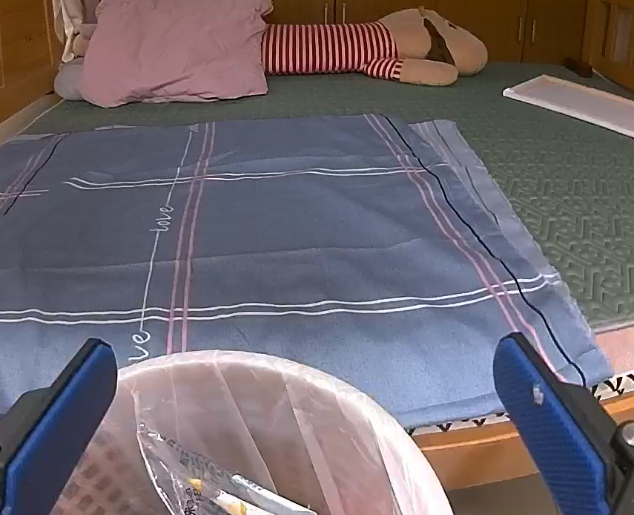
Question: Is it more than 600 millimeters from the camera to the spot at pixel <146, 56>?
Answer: Yes

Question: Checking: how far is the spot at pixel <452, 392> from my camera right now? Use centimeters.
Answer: Roughly 36.9 centimeters

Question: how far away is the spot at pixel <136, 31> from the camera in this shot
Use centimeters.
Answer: Roughly 103.4 centimeters

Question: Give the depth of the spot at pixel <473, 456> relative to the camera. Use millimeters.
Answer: Roughly 370 millimeters

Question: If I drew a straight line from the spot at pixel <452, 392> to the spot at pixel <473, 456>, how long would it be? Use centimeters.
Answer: Roughly 6.9 centimeters

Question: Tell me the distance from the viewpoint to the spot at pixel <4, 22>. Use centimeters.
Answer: Roughly 81.1 centimeters

